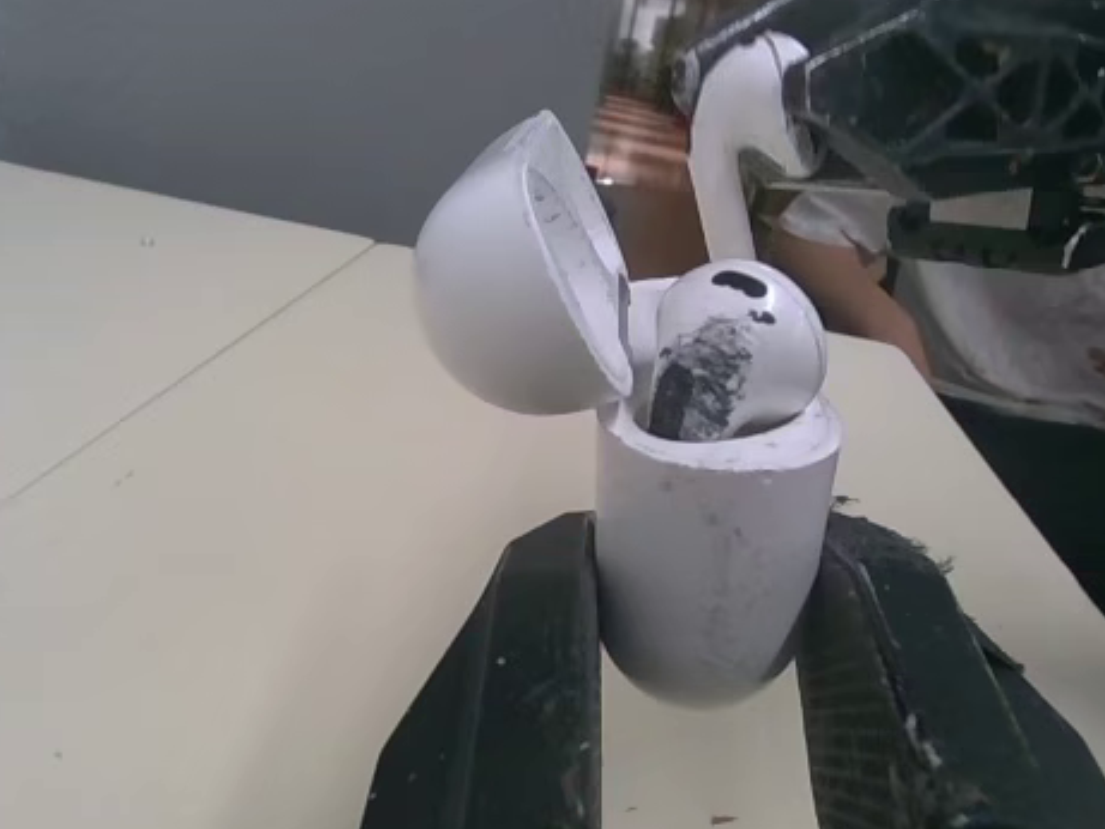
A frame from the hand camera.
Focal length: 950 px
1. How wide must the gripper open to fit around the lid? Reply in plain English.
Close to 2 cm.
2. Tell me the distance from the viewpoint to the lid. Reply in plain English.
It's roughly 7 cm from the lens.
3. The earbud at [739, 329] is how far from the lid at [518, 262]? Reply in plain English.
~2 cm
